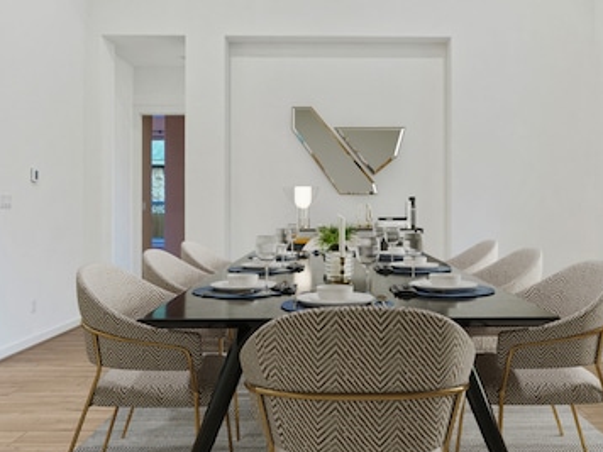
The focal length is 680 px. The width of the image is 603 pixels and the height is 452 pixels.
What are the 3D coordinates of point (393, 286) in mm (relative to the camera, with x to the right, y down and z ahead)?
(313, 205, 2280)

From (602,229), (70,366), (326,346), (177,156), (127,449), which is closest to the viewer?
(326,346)

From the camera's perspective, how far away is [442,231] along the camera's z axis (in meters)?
6.15

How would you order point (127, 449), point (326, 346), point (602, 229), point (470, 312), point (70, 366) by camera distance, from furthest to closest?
point (602, 229)
point (70, 366)
point (127, 449)
point (470, 312)
point (326, 346)

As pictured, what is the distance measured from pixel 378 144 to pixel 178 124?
4.39m

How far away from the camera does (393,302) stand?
79.5 inches

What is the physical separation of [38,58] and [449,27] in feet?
11.1

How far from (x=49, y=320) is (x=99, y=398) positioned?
3481mm

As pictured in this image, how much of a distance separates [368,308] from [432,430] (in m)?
0.33

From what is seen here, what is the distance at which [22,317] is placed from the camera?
492 centimetres

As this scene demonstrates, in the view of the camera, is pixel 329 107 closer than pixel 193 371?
No

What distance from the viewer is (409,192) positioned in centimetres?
626

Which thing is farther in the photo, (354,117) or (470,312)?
(354,117)

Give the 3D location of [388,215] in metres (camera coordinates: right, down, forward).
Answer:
(0.82, -0.10, 6.29)

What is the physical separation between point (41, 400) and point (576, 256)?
14.7 feet

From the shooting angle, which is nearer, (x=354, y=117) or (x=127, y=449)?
(x=127, y=449)

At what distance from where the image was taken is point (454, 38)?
5904mm

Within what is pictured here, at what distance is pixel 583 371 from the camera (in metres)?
2.29

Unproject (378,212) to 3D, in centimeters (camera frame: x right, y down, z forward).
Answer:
(72, -13, 631)

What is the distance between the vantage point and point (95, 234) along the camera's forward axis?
618 centimetres

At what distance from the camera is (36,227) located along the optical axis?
511 centimetres

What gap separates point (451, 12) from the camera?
19.4 ft

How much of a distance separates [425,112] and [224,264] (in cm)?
298
